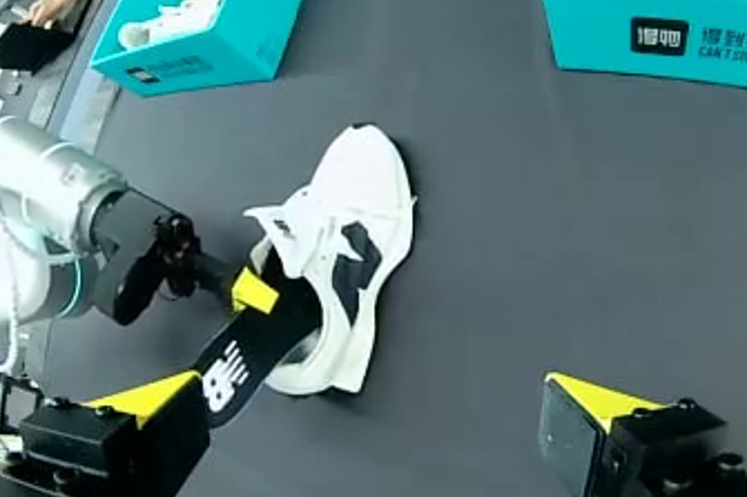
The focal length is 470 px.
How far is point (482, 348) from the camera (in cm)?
42.4
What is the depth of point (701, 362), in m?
0.328
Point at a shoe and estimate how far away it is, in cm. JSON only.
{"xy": [337, 237], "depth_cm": 43.1}
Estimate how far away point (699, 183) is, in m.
0.369
